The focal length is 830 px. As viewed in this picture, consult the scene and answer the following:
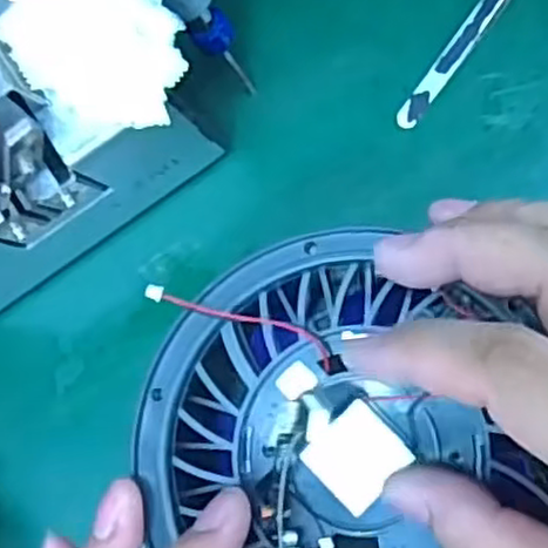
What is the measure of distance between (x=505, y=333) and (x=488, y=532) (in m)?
0.060

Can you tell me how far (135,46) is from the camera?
263mm

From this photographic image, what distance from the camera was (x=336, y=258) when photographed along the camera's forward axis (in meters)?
0.267

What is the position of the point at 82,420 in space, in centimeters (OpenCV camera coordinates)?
(-7.6, 5.9, 35.0)

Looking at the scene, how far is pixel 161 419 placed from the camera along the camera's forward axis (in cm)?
26.9

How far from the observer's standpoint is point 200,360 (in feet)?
0.891

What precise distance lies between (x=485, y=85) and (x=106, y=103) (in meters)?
0.151

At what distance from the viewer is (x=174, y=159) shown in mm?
317

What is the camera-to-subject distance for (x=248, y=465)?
0.266 metres

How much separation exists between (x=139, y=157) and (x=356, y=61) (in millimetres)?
99

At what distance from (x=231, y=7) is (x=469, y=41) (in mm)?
102

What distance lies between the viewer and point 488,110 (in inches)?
12.80

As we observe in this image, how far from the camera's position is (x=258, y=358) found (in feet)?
0.879

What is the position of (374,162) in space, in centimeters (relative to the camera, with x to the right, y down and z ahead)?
(4.2, -4.6, 33.7)

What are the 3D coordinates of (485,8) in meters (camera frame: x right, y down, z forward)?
(0.084, -0.105, 0.320)

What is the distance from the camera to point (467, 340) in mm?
202
